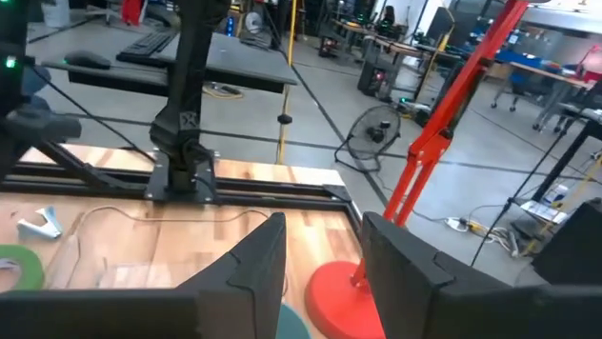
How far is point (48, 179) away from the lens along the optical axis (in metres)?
0.567

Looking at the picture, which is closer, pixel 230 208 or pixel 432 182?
pixel 230 208

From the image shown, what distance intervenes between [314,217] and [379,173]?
7.737 feet

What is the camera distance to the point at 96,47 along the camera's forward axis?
1098mm

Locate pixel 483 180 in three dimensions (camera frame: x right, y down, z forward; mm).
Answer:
(1963, 119, 3312)

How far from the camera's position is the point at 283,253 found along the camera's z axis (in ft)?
0.291

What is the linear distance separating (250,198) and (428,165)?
0.392 metres

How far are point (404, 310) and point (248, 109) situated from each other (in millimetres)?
3582

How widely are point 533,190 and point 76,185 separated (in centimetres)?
373.3

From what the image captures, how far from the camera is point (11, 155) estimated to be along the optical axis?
30.8 centimetres

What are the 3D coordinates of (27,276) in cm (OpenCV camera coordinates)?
(-35.8, 14.0, 39.3)

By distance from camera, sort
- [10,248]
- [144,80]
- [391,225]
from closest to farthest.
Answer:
[391,225] < [10,248] < [144,80]

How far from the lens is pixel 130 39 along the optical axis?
130.4 centimetres

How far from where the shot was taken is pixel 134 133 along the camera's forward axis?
247.6cm

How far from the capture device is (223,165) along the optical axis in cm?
76.0

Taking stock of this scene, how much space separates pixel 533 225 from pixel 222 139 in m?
2.694

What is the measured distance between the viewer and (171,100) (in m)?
0.520

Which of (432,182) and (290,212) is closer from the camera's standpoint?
(290,212)

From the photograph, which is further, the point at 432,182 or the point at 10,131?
the point at 432,182

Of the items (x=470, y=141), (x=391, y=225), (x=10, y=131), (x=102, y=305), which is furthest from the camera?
(x=470, y=141)

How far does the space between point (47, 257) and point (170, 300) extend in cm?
56.0

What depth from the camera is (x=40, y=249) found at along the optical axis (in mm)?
453

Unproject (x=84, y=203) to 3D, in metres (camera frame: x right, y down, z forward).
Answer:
(-0.396, 0.062, 0.552)
